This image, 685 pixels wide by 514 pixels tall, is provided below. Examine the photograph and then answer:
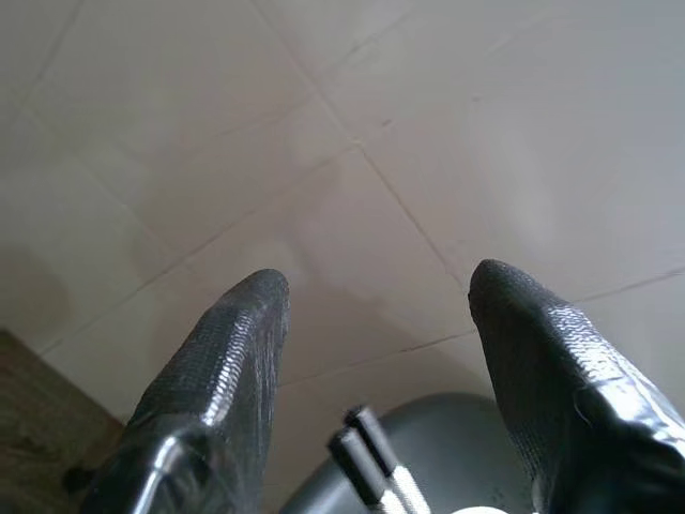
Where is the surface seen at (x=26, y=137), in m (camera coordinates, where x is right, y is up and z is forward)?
(-0.305, 0.108, 0.414)

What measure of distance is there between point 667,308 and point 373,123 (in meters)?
0.248

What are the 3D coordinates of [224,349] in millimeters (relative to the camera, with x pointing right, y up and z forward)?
(-18, -15, 66)

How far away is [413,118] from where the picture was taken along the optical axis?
0.285 meters

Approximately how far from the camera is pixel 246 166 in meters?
0.352

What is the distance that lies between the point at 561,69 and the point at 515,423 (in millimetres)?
229

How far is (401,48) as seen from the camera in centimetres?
26.1

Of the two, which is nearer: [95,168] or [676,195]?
[676,195]

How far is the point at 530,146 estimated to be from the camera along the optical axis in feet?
0.890

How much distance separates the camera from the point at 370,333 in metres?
0.426

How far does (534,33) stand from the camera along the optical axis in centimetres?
23.4

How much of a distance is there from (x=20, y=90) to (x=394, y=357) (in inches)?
16.56

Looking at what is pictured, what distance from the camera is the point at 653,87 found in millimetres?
231

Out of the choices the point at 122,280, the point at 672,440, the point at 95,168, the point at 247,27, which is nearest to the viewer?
the point at 672,440

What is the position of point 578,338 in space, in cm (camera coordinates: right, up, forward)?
(3.6, -1.4, 6.6)

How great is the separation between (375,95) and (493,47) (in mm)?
77

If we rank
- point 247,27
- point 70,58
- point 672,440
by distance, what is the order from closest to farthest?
point 672,440 → point 247,27 → point 70,58

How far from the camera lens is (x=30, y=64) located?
0.358 m

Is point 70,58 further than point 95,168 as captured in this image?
No

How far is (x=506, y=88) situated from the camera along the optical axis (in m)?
0.255

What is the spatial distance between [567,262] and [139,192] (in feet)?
1.237

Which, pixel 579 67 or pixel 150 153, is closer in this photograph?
pixel 579 67

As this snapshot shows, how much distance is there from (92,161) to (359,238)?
26.5cm
